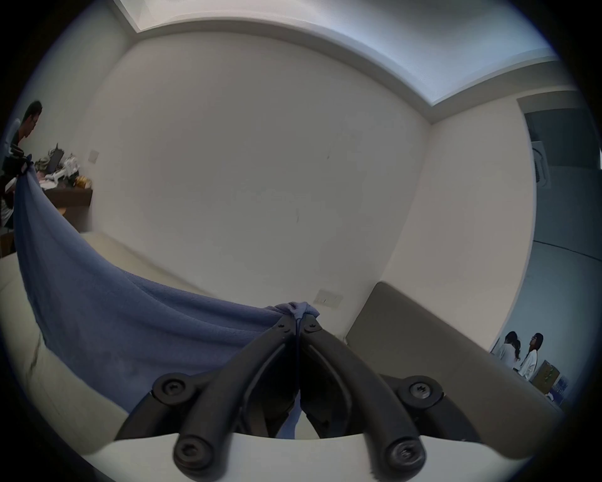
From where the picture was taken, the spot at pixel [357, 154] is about 96.1 cm away.
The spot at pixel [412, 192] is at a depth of 105.3 cm.
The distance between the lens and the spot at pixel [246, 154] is 87.5 cm.
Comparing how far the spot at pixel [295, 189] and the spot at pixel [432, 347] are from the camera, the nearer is the spot at pixel [432, 347].
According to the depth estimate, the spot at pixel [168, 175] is 81.9 cm from the camera.
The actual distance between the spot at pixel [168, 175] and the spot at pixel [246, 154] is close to 49.9 cm.
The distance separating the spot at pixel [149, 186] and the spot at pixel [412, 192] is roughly 173.5 cm.
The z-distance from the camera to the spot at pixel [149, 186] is 80.6 cm.
